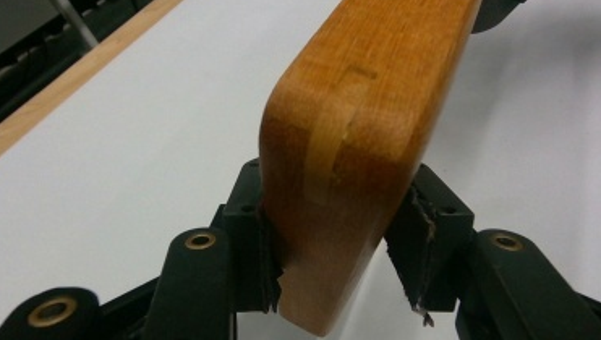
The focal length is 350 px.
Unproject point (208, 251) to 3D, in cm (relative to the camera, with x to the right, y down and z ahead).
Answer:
(-1.8, 1.6, 6.9)

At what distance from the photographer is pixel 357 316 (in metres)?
0.166

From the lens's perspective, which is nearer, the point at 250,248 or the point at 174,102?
the point at 250,248

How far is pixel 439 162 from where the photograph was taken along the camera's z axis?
21.2cm

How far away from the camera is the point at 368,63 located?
6.4cm

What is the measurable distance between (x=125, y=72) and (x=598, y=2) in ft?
1.362

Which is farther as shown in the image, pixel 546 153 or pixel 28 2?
pixel 28 2

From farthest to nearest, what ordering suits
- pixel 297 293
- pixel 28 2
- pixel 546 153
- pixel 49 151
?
1. pixel 28 2
2. pixel 49 151
3. pixel 546 153
4. pixel 297 293

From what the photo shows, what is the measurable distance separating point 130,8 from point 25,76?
83.4 centimetres

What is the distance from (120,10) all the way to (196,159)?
7.393ft

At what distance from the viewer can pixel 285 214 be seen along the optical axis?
7.4 centimetres

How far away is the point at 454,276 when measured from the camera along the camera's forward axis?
3.02 inches

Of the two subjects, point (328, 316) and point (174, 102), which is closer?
point (328, 316)

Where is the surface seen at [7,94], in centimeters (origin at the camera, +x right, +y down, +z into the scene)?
(-124.7, -32.0, 147.1)

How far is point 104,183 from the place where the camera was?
0.250 metres

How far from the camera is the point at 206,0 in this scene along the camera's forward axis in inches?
16.22

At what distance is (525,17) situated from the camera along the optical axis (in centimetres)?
28.8

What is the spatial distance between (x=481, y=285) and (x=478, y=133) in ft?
0.587

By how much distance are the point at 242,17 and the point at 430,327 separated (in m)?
0.338

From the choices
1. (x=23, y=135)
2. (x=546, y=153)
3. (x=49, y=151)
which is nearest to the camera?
(x=546, y=153)

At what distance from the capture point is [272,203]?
0.074 meters

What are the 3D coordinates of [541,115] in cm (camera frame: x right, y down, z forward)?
(15.2, -3.4, 22.1)
